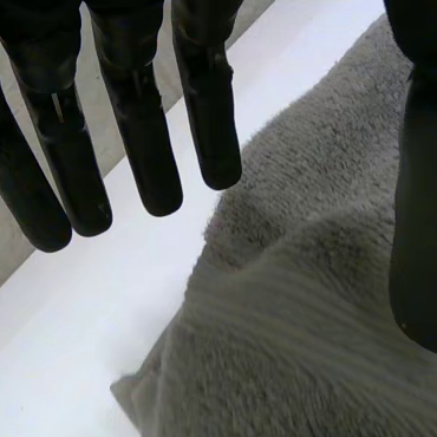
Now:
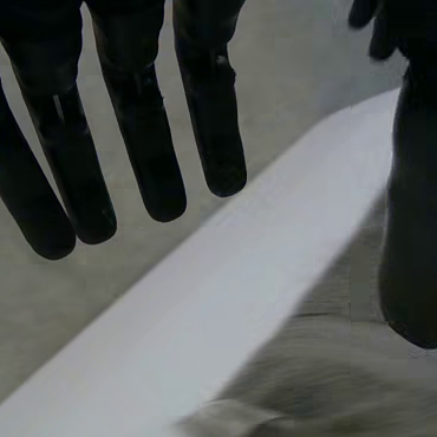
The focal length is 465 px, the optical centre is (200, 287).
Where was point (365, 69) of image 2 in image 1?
out of view
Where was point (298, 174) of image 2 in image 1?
out of view
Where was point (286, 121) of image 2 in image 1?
out of view
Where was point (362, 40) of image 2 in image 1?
out of view
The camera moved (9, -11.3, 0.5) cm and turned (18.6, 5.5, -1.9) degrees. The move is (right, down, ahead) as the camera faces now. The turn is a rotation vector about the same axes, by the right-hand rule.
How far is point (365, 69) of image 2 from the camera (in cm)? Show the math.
Match in image 1: out of view, so can't triangulate
Depth ~ 100.6 cm
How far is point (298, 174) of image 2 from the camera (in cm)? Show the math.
Match in image 1: out of view, so can't triangulate
Depth ~ 68.9 cm
